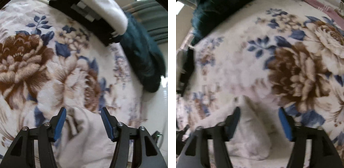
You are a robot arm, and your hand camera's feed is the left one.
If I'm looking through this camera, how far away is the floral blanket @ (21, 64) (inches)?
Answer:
4.4 in
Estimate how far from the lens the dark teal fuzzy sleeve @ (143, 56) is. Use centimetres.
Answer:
39.2 cm
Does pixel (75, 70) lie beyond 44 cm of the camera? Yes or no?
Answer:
No
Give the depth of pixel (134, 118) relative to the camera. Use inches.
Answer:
19.0 in
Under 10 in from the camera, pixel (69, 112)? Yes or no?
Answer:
Yes
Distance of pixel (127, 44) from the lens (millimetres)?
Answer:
430 mm
